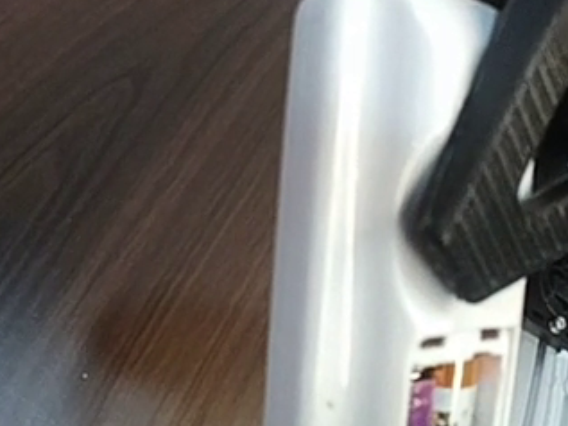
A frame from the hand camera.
**Question:** So how far is the spot at pixel x=76, y=217 from the spot at pixel x=49, y=401 (m)? Digits only.
**Answer:** 0.099

**Question:** What is the distance between the camera and the spot at pixel x=316, y=238 (m)? Digits only.
**Answer:** 0.080

**Question:** From this vantage point, how far off is the spot at pixel x=49, y=401 (m)? Digits only.
**Answer:** 0.258

**Question:** Is the camera closer to the spot at pixel x=248, y=122 than to the spot at pixel x=76, y=217? Yes or no?
**Answer:** No

